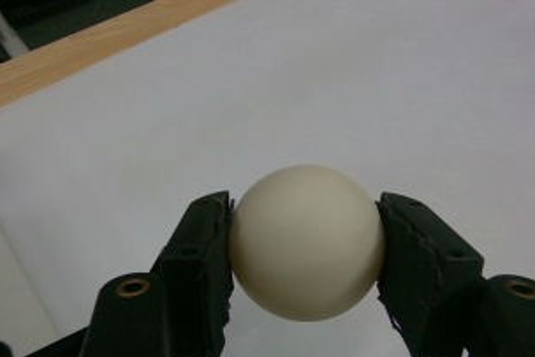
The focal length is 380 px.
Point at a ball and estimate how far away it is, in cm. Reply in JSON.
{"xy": [307, 227], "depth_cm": 7.6}
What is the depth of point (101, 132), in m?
0.298
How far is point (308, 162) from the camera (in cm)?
27.9
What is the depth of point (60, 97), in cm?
32.1
